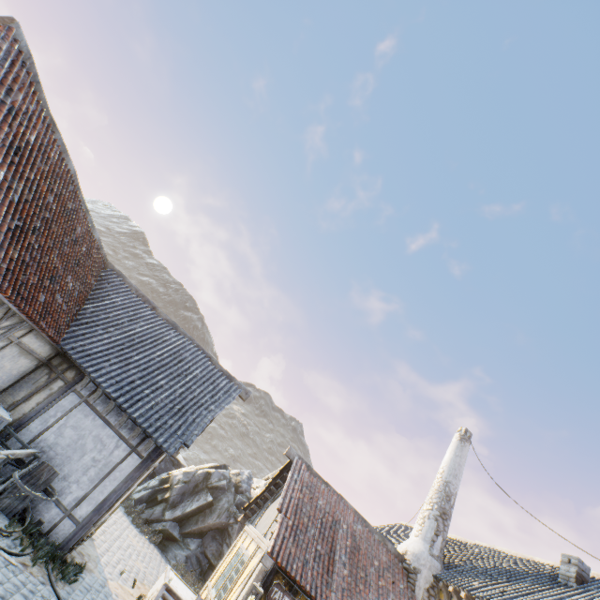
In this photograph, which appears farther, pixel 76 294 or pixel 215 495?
pixel 215 495

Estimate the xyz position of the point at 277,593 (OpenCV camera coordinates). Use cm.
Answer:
(-60, 763, 779)

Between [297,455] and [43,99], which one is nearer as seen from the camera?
[43,99]

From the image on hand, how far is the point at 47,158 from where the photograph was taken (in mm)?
6957

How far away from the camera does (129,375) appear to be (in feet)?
28.6

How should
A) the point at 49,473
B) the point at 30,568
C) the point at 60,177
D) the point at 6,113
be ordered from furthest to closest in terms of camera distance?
1. the point at 60,177
2. the point at 49,473
3. the point at 30,568
4. the point at 6,113

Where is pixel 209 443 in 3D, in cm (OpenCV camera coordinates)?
(-1898, 3019, 6294)

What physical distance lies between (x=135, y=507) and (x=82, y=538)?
31.1ft

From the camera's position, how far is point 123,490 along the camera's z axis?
7812mm

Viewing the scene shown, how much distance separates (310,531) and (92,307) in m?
10.1

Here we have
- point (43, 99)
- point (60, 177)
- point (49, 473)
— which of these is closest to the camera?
point (43, 99)

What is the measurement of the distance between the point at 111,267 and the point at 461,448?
17263mm

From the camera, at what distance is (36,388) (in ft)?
26.8

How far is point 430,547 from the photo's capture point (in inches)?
450

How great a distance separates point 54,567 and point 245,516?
722 cm

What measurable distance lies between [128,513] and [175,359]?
31.2 ft

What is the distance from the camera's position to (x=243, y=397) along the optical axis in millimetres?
11242

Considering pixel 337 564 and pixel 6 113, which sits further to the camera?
pixel 337 564

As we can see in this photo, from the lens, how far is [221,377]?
11258mm

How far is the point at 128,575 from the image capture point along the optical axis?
917 centimetres

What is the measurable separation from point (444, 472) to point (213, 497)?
12.0 m

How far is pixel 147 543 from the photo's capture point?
1311 centimetres

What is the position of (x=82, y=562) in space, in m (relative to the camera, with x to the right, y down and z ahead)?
(-5.57, 6.69, 7.66)
